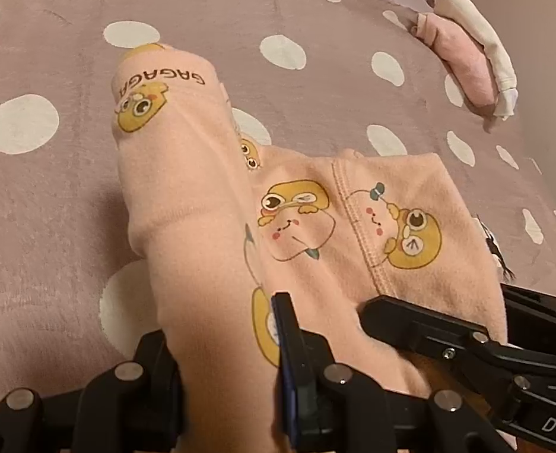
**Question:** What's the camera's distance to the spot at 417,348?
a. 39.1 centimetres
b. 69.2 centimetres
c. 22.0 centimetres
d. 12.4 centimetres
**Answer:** d. 12.4 centimetres

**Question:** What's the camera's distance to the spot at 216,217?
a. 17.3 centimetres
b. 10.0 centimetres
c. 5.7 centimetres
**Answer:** b. 10.0 centimetres

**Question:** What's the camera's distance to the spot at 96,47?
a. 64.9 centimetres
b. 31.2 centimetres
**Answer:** b. 31.2 centimetres

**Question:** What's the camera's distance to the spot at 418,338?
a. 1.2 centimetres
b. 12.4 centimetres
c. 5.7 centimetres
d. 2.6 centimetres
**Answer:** b. 12.4 centimetres

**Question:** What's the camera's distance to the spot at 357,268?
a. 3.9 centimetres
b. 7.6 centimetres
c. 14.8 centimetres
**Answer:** c. 14.8 centimetres

